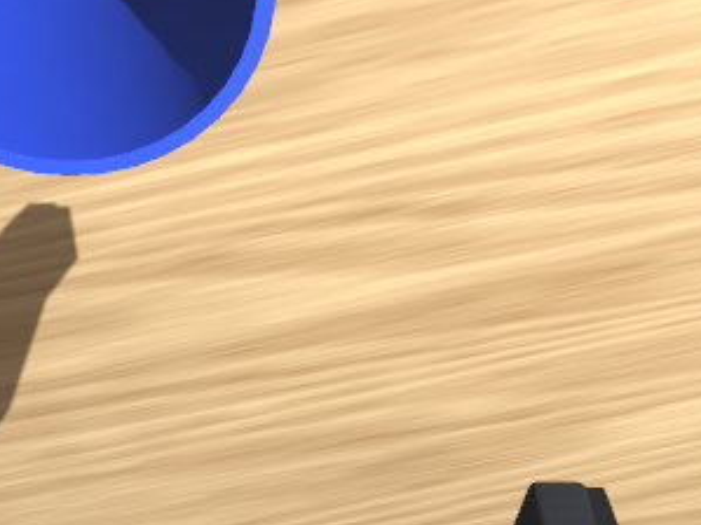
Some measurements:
Checking pixel [261, 387] against pixel [127, 212], the farther from the camera turns out to be pixel [261, 387].
Measured point to point, pixel [261, 387] and pixel [127, 212] are 0.087 meters apart.
The camera is separated from pixel [582, 305] by 0.368 meters.
From the viewpoint of this photo, pixel [568, 235] is 0.348 meters away.
Measured in 3D, the distance from pixel [582, 305] to pixel [568, 235] is 0.032 meters.
